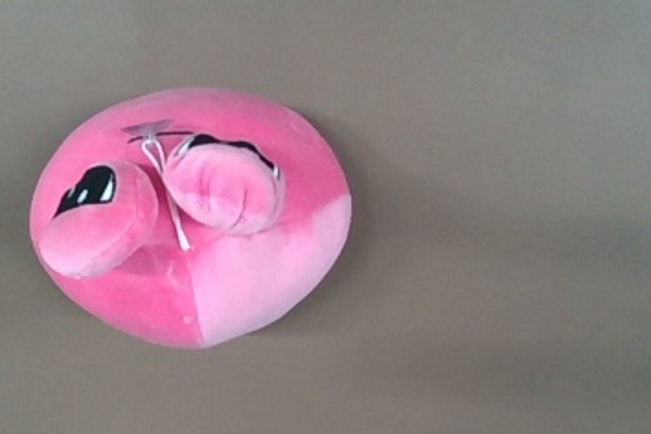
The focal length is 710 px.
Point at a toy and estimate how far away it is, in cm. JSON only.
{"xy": [190, 214], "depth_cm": 32.9}
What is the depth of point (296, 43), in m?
0.46
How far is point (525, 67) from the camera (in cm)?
45.7
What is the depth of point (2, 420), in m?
0.56
